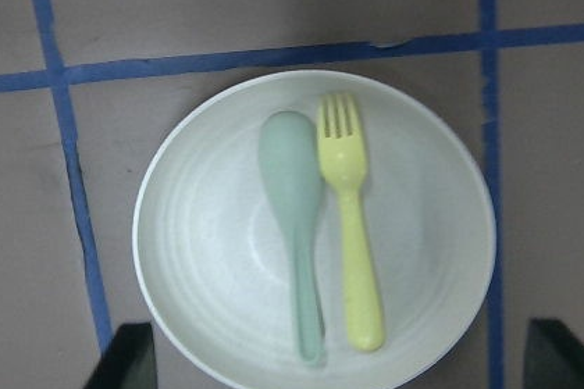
Move the end effector until it points at the spoon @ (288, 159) — how far in each direction, sideways and vertical in cm? A rough figure will do. Tell me briefly.
Answer: Just 2 centimeters to the left and 1 centimeter up.
Is the fork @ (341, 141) less than 10 centimeters from where the fingers end?
Answer: No.
Would a 30 centimeters advance of the TCP along its approach vector fall short of the spoon?
Answer: No.
